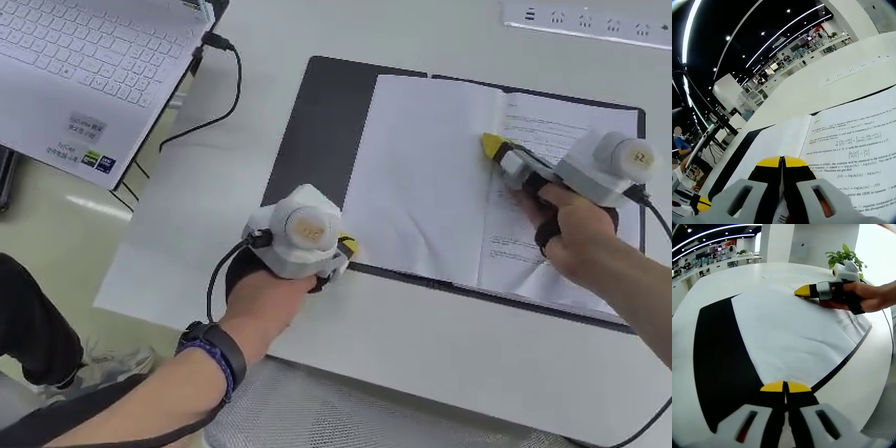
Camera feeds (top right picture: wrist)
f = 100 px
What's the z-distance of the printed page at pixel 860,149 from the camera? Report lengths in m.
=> 0.072 metres
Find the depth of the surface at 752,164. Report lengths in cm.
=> 18.2 centimetres
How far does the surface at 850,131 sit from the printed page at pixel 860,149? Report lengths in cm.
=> 2.9 centimetres
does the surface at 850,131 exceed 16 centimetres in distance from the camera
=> No
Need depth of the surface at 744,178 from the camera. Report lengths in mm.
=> 154 millimetres
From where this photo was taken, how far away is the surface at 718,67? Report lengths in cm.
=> 302.8 centimetres
